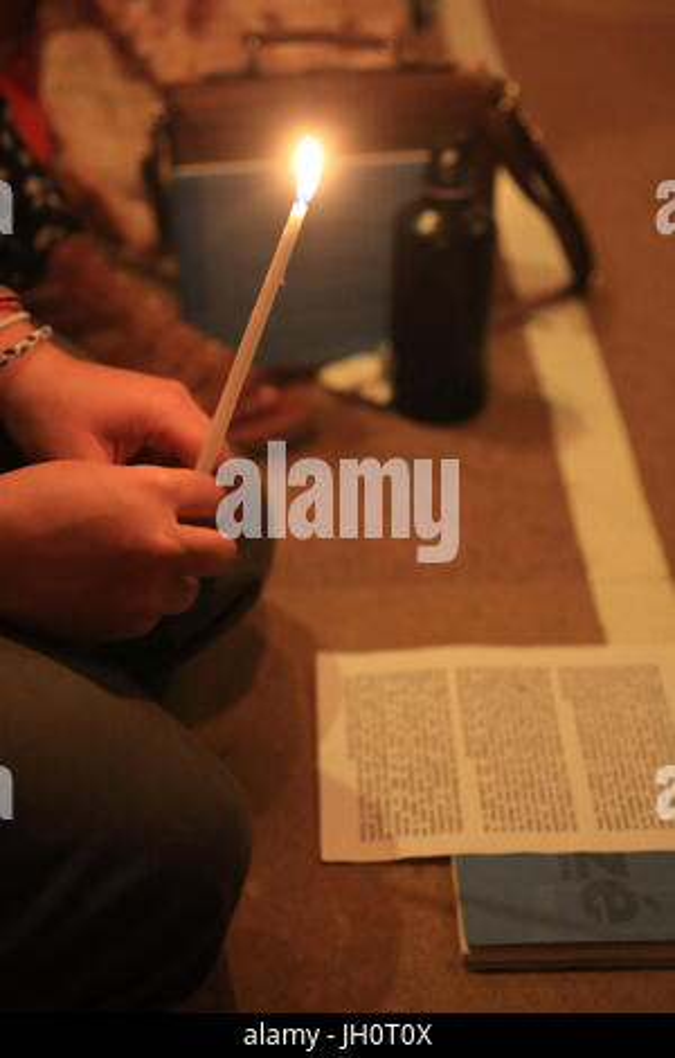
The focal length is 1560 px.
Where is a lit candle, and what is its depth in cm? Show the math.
Pixel: (264, 302)
Opposite edges: (205, 469), (318, 145)
Size in the image = √((318 - 205)² + (469 - 145)²) = 343 px
Actual size ≈ 17.3 cm
Depth = focal length · actual size / size in the image = 1560 · 17.3 / 343 = 78.7 cm
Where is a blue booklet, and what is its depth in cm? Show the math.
Pixel: (318, 262)
Opposite edges: (178, 257), (390, 248)
Size in the image = √((390 - 178)² + (257 - 248)²) = 212 px
Actual size ≈ 18.3 cm
Depth = focal length · actual size / size in the image = 1560 · 18.3 / 212 = 134.7 cm
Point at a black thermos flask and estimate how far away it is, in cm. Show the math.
Pixel: (442, 293)
Opposite edges: (435, 422), (453, 140)
Size in the image = √((453 - 435)² + (422 - 140)²) = 283 px
Actual size ≈ 22.9 cm
Depth = focal length · actual size / size in the image = 1560 · 22.9 / 283 = 126.2 cm
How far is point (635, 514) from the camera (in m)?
1.23
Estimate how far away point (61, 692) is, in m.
0.85
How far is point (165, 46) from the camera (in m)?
1.46
